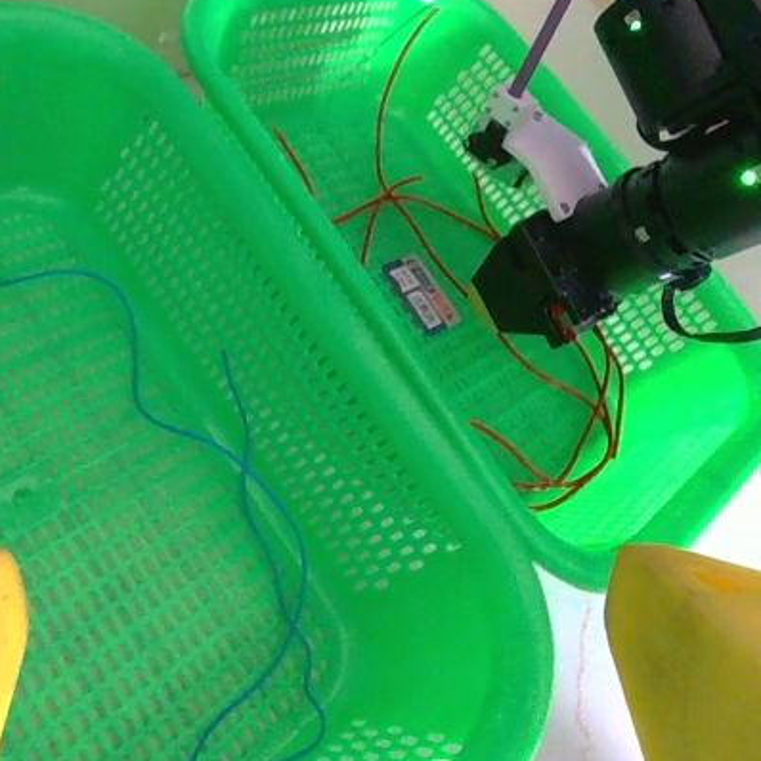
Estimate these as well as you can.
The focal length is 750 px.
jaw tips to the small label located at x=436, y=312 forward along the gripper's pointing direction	14.4in
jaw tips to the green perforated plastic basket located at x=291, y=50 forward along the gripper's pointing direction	17.6in
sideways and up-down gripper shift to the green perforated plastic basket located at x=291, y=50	Left by 0.5in, then up by 0.4in
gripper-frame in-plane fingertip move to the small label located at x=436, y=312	Right by 3.2in, then down by 5.5in
